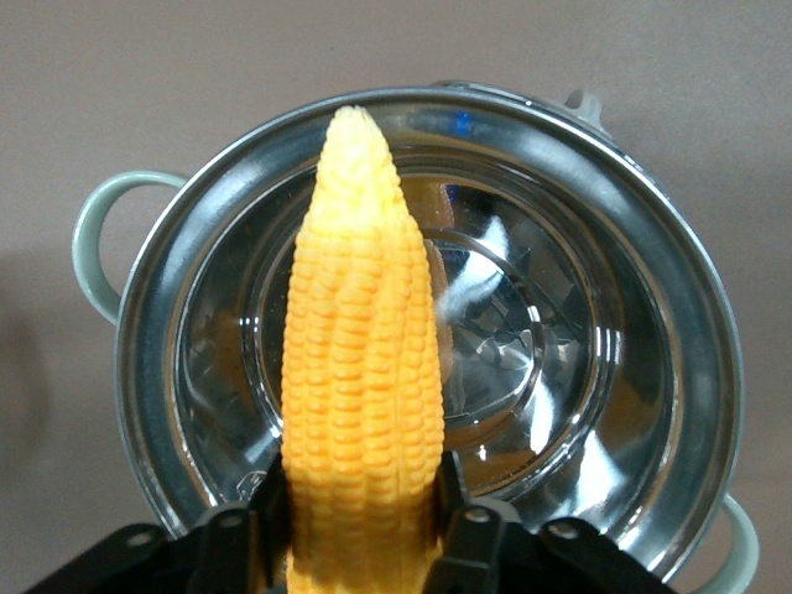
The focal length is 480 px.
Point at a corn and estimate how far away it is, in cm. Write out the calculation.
Location: (361, 373)
Edges: (284, 350), (438, 350)
Apparent span = 438 − 284 = 154 px
Physical span ≈ 4.4 cm
Distance = focal length × physical span ÷ apparent span = 480 × 4.4 ÷ 154 = 13.7 cm
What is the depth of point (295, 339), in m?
0.133
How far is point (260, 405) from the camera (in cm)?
22.7
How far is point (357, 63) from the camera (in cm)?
28.2
